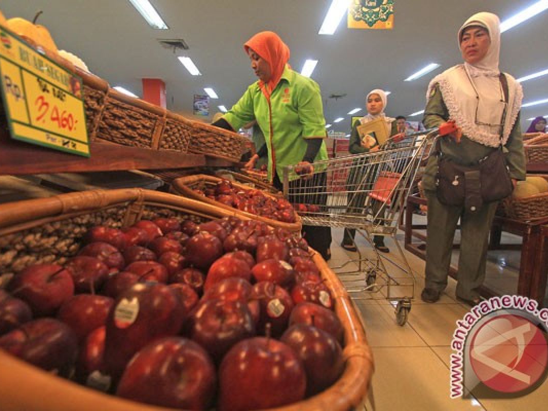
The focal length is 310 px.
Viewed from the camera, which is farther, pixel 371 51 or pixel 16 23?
pixel 371 51

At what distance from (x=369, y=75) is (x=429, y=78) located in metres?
1.80

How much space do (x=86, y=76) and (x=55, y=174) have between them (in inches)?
21.0

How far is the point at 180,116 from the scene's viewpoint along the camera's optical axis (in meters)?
1.52

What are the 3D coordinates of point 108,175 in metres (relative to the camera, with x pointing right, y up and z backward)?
(-0.85, 0.15, -1.58)

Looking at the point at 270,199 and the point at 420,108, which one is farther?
the point at 420,108

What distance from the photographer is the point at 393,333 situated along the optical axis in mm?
1923

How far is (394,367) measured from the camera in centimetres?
160

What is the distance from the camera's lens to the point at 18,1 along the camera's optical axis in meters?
5.49

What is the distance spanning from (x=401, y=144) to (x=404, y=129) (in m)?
1.97

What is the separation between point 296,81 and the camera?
242 centimetres

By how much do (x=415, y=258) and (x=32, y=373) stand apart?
3.76m

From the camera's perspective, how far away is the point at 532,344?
1.82 meters

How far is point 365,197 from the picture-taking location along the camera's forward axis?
92.0 inches

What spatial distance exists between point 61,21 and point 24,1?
0.76m

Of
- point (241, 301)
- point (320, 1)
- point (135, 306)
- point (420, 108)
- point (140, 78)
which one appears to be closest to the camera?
point (135, 306)

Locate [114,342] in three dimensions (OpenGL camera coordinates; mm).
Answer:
(-242, -208, -466)

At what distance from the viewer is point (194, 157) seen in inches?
70.8

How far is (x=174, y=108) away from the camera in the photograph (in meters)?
14.8

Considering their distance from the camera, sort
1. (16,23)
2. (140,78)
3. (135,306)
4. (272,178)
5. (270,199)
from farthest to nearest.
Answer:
(140,78), (272,178), (270,199), (16,23), (135,306)

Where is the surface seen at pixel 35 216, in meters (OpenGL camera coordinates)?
(-0.50, -0.02, -0.64)

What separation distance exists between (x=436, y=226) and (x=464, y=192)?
35cm

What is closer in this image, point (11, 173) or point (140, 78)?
point (11, 173)
